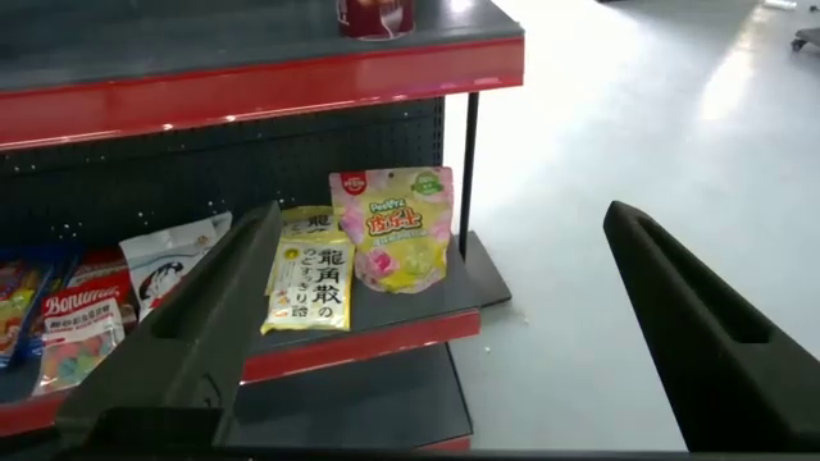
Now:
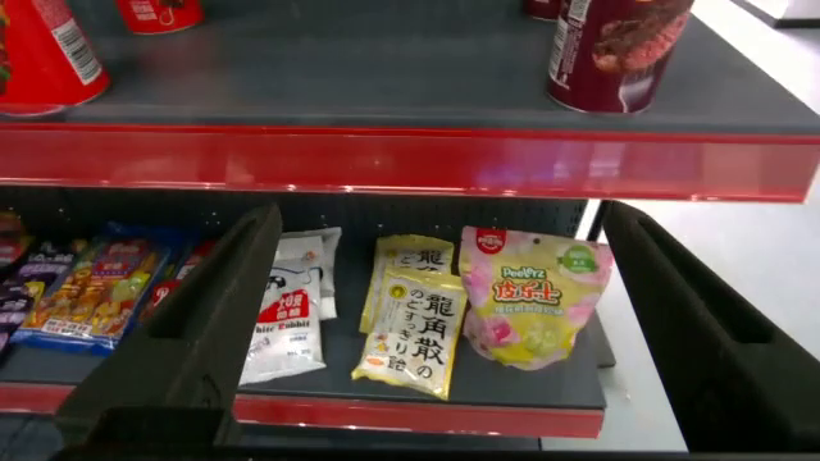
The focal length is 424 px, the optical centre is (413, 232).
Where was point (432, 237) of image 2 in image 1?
[318, 205]
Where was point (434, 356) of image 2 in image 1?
[332, 298]
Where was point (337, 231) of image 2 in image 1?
[228, 215]
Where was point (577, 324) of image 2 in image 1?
[441, 240]
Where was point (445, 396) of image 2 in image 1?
[346, 327]
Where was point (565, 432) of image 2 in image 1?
[453, 334]
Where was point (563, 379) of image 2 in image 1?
[444, 293]
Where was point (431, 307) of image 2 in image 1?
[324, 260]
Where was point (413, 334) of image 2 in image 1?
[310, 285]
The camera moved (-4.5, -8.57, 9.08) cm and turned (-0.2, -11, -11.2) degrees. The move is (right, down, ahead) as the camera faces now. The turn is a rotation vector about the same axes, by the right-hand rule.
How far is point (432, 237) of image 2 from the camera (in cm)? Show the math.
Match in image 1: (318, 205)
Lens distortion: small
Corrected for the turn = (318, 205) rotated by (0.2, 11, 11.2) degrees = (407, 194)
Shift in y = 194 - 237 = -43 px
Pixels from centre = 194 - 232 = -38 px
Depth = (focal length · move down - pixels from centre · move ahead) / shift = (424 · (-8.57) - (-38) · 9.08) / (-43) = (-3633.68 - (-345.04)) / (-43) = -3288.64 / (-43) = 76.5 cm
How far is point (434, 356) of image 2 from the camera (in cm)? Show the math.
Match in image 1: (332, 298)
Lens distortion: small
Corrected for the turn = (332, 298) rotated by (0.2, 11, 11.2) degrees = (403, 286)
Shift in y = 286 - 356 = -70 px
Pixels from centre = 286 - 232 = 54 px
Depth = (focal length · move down - pixels from centre · move ahead) / shift = (424 · (-8.57) - 54 · 9.08) / (-70) = (-3633.68 - 490.32) / (-70) = -4124 / (-70) = 58.9 cm
